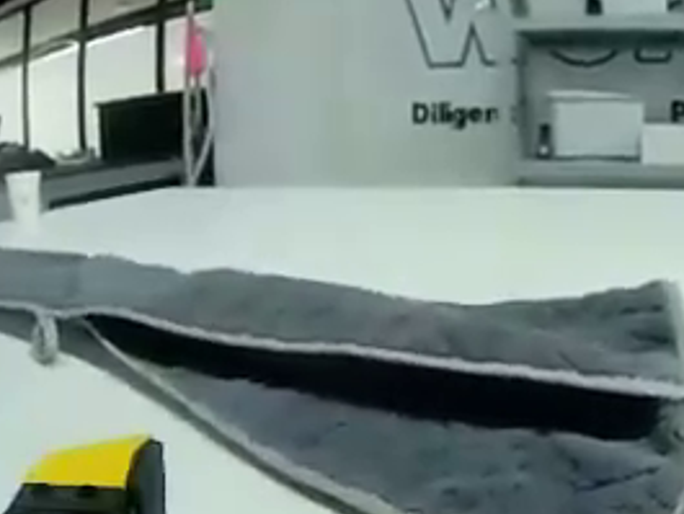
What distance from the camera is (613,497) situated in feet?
0.465

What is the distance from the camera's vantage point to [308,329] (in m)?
0.247

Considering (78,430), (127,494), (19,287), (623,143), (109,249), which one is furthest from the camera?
(623,143)

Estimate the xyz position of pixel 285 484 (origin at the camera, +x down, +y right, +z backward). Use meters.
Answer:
(0.083, -0.023, -0.189)

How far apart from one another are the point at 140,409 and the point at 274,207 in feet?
2.146

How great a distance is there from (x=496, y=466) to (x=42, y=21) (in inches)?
235.20

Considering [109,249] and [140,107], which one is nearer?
[109,249]

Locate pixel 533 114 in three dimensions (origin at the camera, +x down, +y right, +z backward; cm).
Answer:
(-68.4, 91.1, -246.1)

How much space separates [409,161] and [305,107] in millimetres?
630

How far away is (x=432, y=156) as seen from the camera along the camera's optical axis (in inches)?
107.26

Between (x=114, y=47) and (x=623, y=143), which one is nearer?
(x=623, y=143)

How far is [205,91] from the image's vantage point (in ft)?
9.418

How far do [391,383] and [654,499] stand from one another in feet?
0.395

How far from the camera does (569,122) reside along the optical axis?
2.035 metres

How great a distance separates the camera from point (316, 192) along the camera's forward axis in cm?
106.8

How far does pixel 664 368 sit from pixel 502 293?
21.1 centimetres

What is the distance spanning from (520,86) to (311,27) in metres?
1.152

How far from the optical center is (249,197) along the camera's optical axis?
1053 millimetres

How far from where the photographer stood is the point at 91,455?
0.101 meters

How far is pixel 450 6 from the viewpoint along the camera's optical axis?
2.501 metres

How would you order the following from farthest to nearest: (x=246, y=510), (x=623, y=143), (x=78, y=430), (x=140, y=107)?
(x=140, y=107)
(x=623, y=143)
(x=78, y=430)
(x=246, y=510)

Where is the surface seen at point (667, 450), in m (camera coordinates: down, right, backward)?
(0.070, 0.107, -0.155)

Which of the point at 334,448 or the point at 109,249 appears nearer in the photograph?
the point at 334,448
